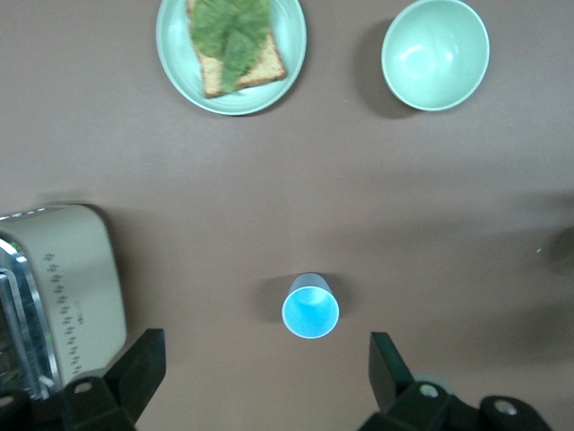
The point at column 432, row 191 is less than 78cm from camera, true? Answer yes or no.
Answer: Yes.
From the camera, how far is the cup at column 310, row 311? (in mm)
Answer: Approximately 541mm.
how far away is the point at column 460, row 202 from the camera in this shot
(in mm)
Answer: Approximately 527mm.
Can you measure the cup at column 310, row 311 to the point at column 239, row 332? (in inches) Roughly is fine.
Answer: Approximately 5in.
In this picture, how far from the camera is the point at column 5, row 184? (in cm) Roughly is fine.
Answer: Approximately 53cm.
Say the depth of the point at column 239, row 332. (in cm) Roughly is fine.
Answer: Approximately 57cm.
